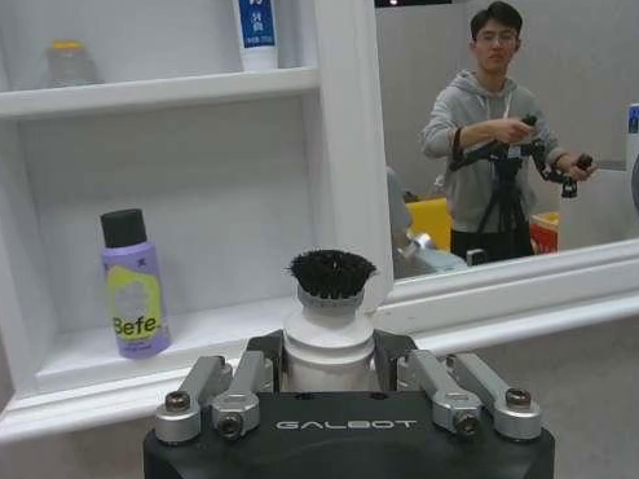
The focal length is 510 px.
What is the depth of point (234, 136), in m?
0.453
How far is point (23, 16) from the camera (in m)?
0.397
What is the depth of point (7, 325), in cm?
35.5
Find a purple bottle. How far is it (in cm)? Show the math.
Position in the image: (129, 256)
Edge pixels: (122, 210), (144, 356)
Size in pixels = √((144 - 122)² + (356 - 210)²) = 148 px
True size ≈ 11.3 cm
Depth = focal length × true size / size in pixels = 510 × 11.3 / 148 = 38.9 cm
